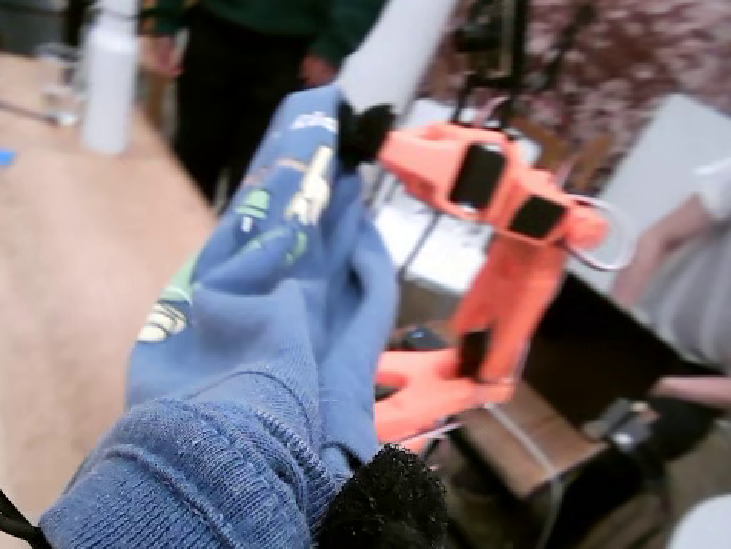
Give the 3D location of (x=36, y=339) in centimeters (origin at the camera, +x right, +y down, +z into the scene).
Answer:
(-31.6, 6.2, 48.3)

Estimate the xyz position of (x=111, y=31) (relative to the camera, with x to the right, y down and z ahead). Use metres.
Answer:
(-0.351, -0.335, 0.710)

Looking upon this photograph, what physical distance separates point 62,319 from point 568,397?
0.72 metres

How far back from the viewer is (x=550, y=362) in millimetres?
863

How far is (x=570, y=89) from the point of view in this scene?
5.802 feet

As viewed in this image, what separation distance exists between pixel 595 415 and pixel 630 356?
119 millimetres

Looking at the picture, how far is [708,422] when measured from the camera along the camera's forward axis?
3.822 feet

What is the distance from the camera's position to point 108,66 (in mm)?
728

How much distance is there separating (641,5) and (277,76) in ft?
3.69

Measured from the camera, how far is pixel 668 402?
1.13 metres

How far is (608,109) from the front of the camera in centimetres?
171.5

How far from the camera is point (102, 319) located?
1.769 ft

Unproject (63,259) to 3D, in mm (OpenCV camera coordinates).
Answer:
(-350, -18, 587)

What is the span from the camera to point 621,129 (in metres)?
1.71

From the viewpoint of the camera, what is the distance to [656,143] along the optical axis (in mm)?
1598
